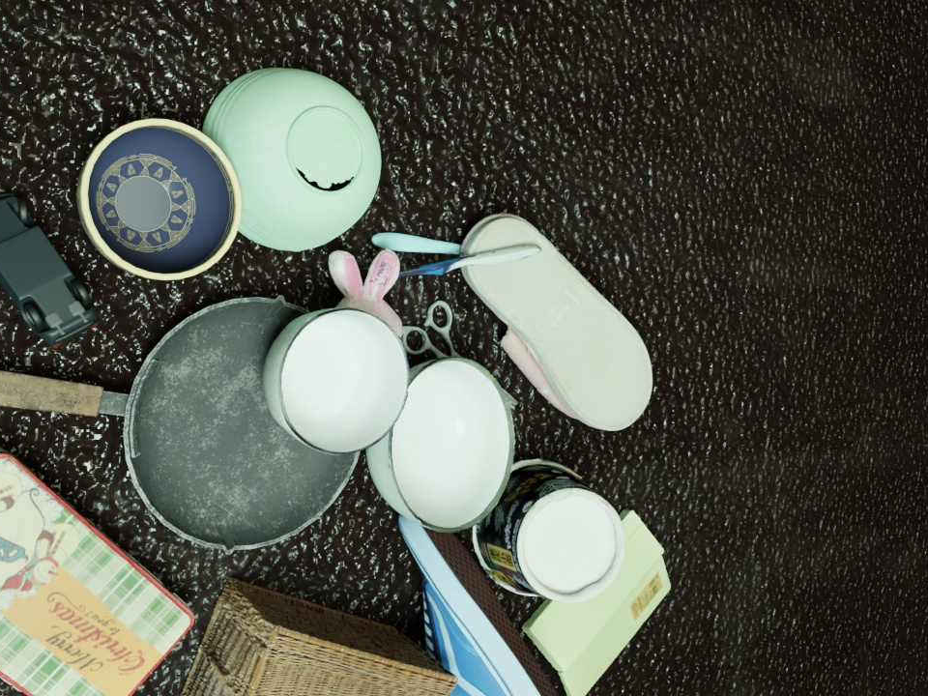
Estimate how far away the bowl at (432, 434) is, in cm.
79.7
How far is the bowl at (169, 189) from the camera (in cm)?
64.8
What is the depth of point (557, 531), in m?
0.793
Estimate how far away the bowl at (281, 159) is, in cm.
70.9
